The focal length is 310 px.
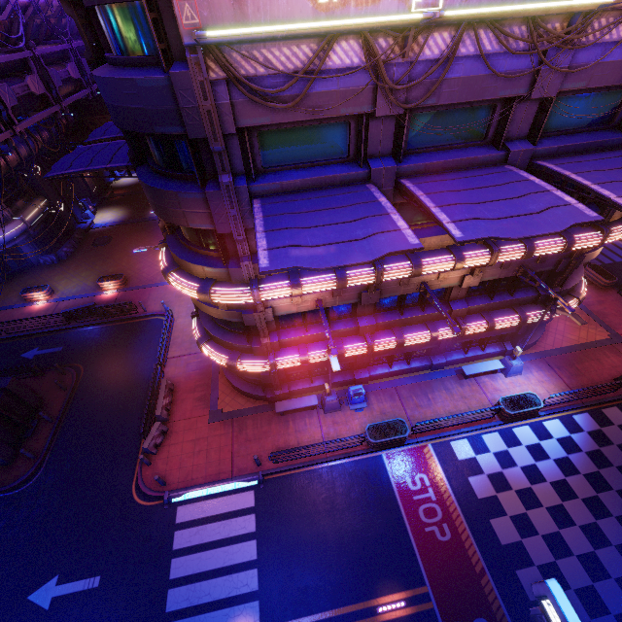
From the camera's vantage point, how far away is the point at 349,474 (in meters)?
16.0

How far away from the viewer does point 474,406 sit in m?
18.0

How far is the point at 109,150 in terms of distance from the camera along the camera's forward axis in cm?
1477

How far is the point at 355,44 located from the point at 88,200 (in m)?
42.3

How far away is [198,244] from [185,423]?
11307mm

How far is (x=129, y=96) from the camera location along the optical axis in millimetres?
8461

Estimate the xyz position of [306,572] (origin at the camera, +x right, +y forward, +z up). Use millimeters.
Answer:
(-187, 13328, -11225)

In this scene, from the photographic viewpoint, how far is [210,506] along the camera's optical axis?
50.3 ft

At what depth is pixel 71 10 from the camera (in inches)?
367

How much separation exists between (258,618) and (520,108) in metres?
21.2

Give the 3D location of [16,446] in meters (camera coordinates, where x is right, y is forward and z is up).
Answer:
(-16.86, 17.78, -7.75)

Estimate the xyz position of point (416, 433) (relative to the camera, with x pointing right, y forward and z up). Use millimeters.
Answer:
(5796, 17094, -6757)

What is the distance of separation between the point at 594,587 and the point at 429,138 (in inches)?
734

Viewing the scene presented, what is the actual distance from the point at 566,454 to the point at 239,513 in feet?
55.4

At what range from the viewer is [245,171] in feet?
33.7

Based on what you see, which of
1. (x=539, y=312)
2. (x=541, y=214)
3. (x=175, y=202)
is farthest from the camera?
(x=539, y=312)

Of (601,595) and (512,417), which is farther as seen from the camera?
(512,417)

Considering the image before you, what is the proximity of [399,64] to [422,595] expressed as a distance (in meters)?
18.8

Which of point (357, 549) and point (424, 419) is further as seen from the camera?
point (424, 419)

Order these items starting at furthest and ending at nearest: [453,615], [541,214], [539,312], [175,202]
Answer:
[539,312] > [453,615] > [175,202] > [541,214]

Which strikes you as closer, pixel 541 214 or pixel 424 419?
pixel 541 214

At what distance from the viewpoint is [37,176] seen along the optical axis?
3131 cm

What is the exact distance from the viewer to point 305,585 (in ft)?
42.8
